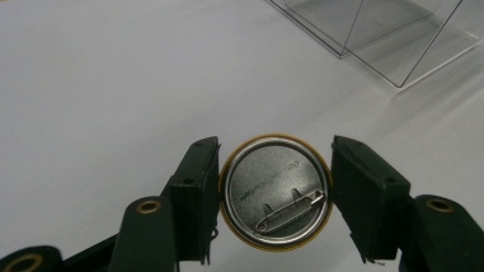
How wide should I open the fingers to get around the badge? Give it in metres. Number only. 0.038
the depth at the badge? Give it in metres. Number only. 0.101
